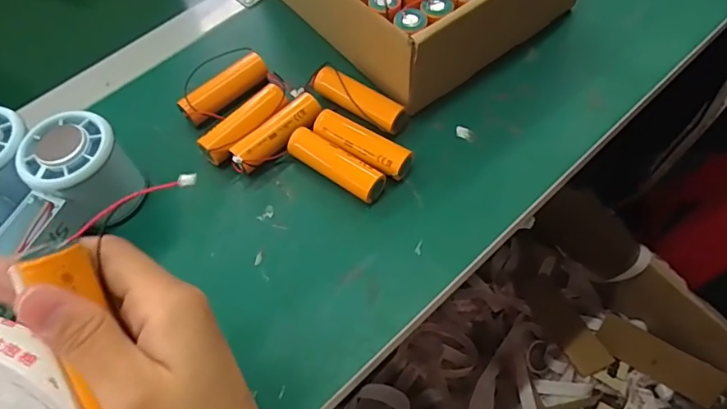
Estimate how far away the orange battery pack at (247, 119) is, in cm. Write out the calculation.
Opposite edges: (205, 154), (283, 91)
True size ≈ 7.3 cm
Size in pixels = √((283 − 205)² + (154 − 91)²) = 100 px
Focal length ≈ 500 px
Distance from the camera = focal length × true size / size in pixels = 500 × 7.3 / 100 = 36.5 cm
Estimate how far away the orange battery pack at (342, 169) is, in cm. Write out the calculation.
Opposite edges: (291, 134), (382, 192)
True size ≈ 7.4 cm
Size in pixels = √((382 − 291)² + (192 − 134)²) = 108 px
Distance from the camera = focal length × true size / size in pixels = 500 × 7.4 / 108 = 34.3 cm
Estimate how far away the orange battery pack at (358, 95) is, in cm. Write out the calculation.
Opposite edges: (313, 75), (404, 125)
True size ≈ 7.6 cm
Size in pixels = √((404 − 313)² + (125 − 75)²) = 104 px
Distance from the camera = focal length × true size / size in pixels = 500 × 7.6 / 104 = 36.5 cm
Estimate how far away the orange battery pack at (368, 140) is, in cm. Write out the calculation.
Opposite edges: (317, 117), (409, 168)
True size ≈ 7.4 cm
Size in pixels = √((409 − 317)² + (168 − 117)²) = 105 px
Distance from the camera = focal length × true size / size in pixels = 500 × 7.4 / 105 = 35.2 cm
